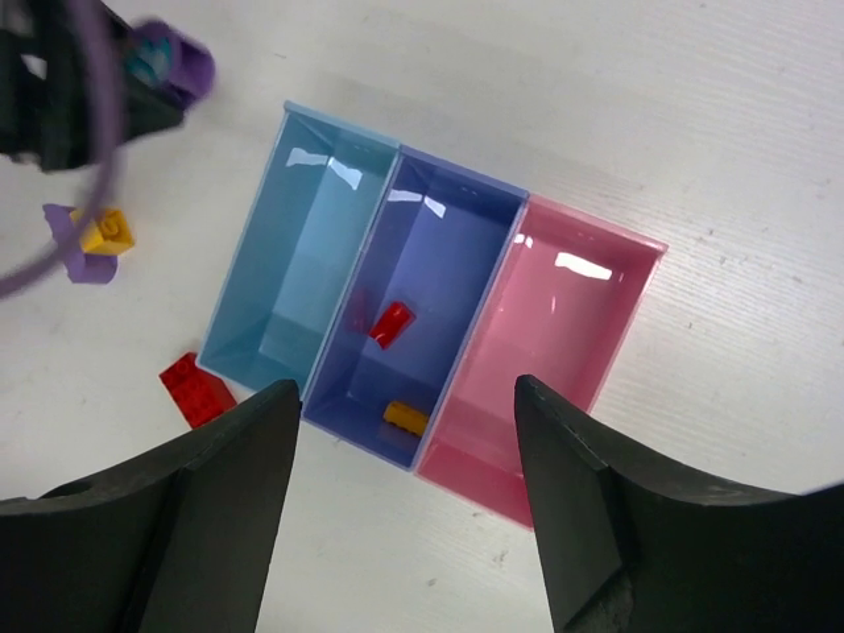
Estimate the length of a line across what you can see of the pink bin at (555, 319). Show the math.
Real size ≈ 16.5 cm
Edges: (469, 497), (599, 220)
Size in the image = √((599 − 469)² + (497 − 220)²) = 306 px
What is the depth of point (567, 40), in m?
0.33
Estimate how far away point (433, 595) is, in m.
0.37
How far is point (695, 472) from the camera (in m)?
0.08
